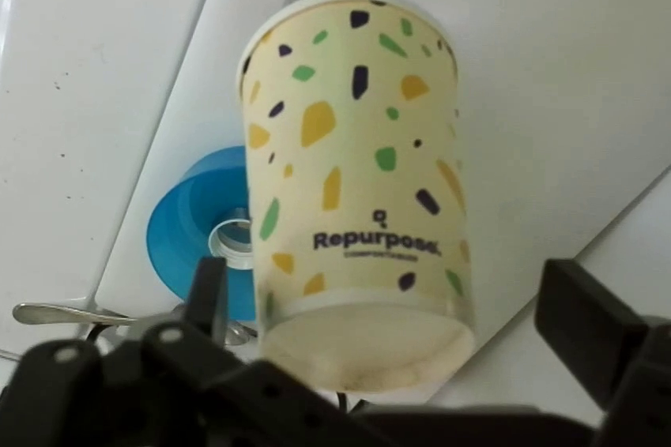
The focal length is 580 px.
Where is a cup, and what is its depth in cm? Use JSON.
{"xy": [346, 80], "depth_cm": 18.0}
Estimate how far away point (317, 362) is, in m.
0.172
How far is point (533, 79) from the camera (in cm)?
34.5
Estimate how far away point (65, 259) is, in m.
0.445
